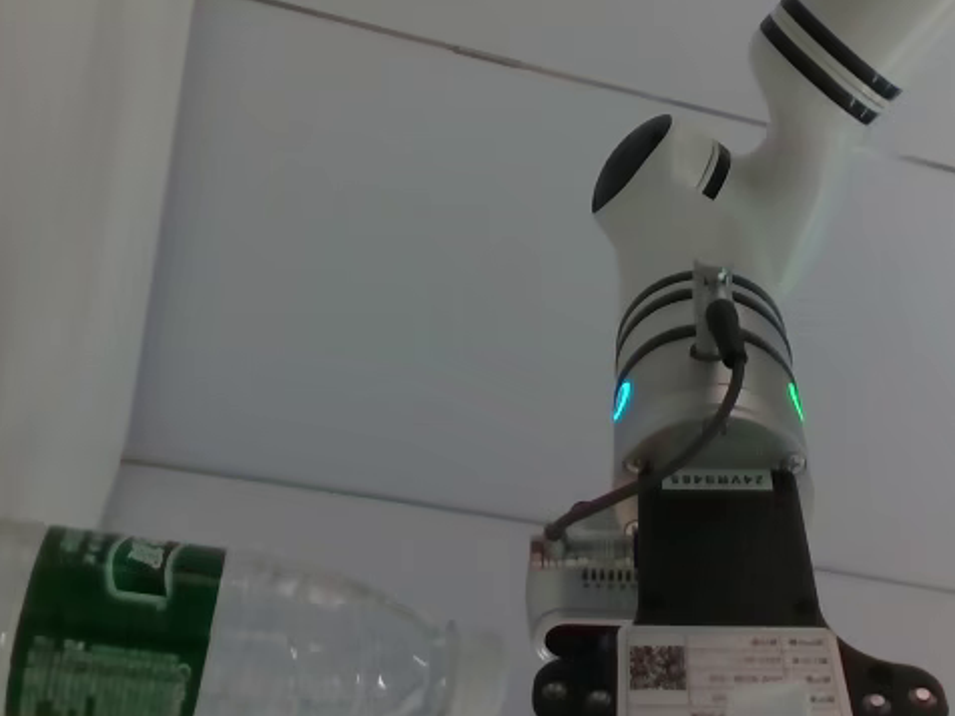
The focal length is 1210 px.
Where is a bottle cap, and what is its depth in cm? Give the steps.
Position in the image: (476, 694)
Edge pixels: (452, 677), (506, 684)
Apparent size = √((506 - 452)² + (684 - 677)²) = 54 px
Physical size ≈ 1.8 cm
Distance = focal length · physical size / apparent size = 1210 · 1.8 / 54 = 40.3 cm
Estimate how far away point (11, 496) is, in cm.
48.4
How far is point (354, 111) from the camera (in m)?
0.80
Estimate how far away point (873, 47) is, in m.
0.46
